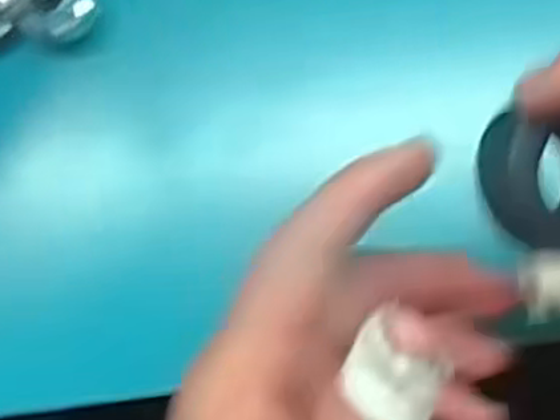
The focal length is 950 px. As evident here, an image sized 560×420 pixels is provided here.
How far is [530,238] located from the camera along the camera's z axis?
8.60 inches

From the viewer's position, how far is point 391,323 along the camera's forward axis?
20.2 cm

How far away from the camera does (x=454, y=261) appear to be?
0.857ft

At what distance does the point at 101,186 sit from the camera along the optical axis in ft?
1.55

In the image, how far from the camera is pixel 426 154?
24.5 centimetres

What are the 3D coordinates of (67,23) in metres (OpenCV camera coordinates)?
(-0.068, -0.060, 0.335)

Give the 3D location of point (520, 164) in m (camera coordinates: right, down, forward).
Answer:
(0.054, -0.011, 0.212)

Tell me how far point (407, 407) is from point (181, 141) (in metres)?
0.28

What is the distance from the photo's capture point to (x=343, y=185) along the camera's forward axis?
240mm

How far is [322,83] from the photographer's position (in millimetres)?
458

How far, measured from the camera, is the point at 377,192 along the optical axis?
243 millimetres

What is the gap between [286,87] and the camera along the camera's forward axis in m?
0.46

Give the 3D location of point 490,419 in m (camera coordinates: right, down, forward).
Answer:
(0.061, 0.061, 0.269)
